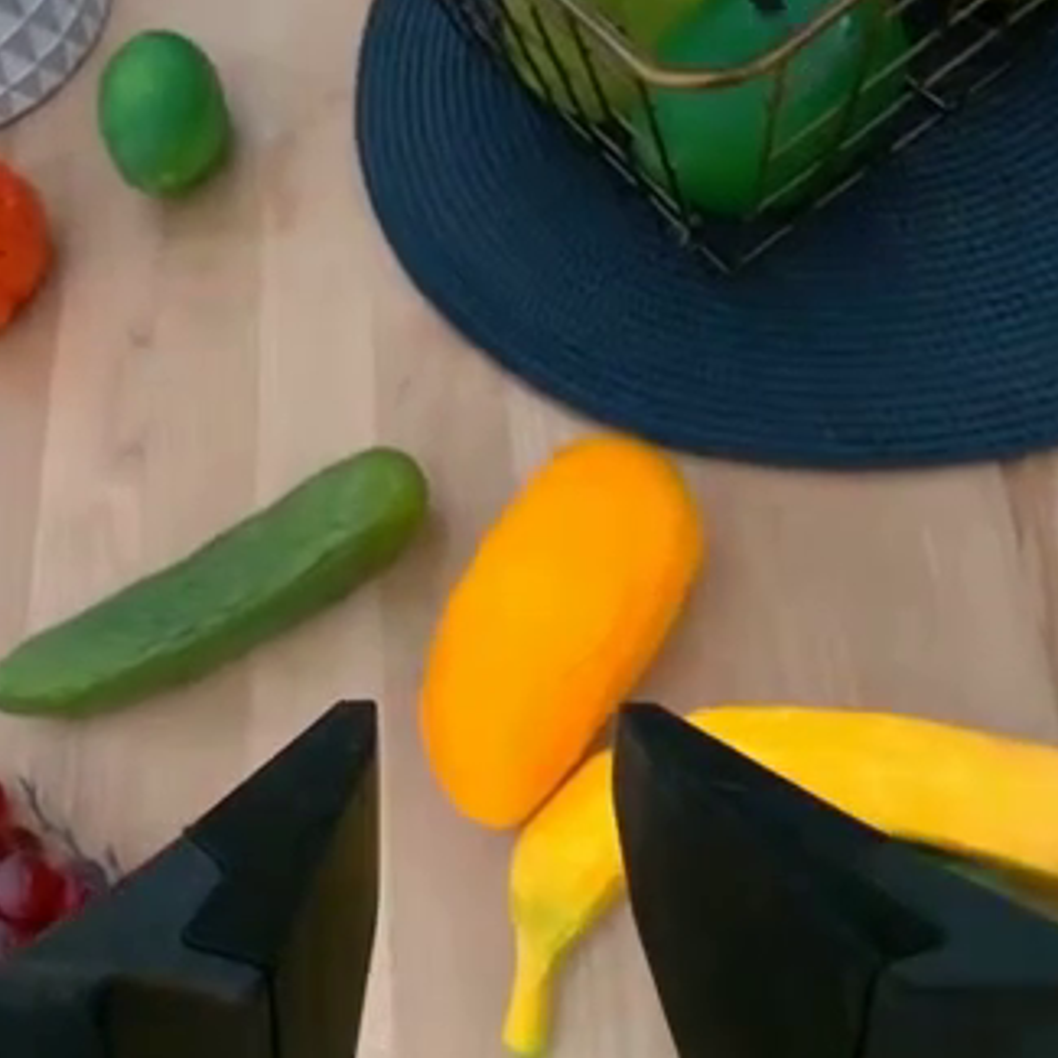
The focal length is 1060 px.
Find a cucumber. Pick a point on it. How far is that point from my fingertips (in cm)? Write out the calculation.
Where the fingertips would meet: pixel (503, 764), depth ≈ 11.0 cm
Cucumber: pixel (284, 564), depth ≈ 32.6 cm
Ahead = object depth − fingertip depth = 32.6 − 11.0 = 21.6 cm
Right of the fingertips ≈ -4.7 cm
Down from the fingertips ≈ -2.4 cm
Distance = √(ahead² + right² + down²) = √(21.6² + (-4.7)² + (-2.4)²) = 22.2 cm
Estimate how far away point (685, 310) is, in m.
0.342
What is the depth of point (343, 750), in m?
0.093
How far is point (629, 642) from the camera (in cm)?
27.6
